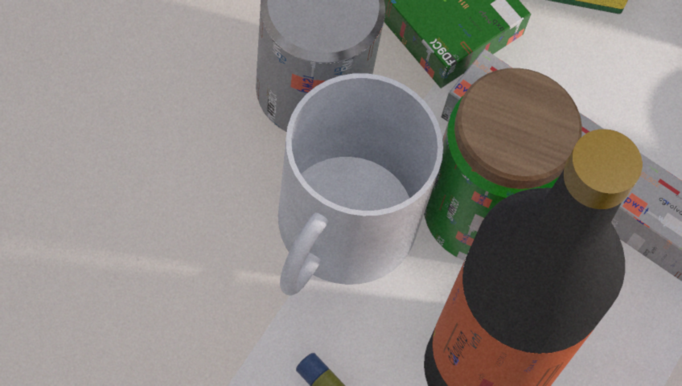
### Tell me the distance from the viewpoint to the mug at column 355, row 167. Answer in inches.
about 36.5 inches

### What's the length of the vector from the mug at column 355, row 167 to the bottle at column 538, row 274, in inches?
about 10.6 inches

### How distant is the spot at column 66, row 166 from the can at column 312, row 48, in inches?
about 7.4 inches

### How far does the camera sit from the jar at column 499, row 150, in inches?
about 31.5 inches

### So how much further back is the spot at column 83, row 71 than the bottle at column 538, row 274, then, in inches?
about 10.5 inches

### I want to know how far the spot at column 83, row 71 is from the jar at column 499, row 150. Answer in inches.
about 11.8 inches

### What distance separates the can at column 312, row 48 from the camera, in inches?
about 33.0 inches

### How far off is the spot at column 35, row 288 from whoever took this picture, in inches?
about 34.8 inches

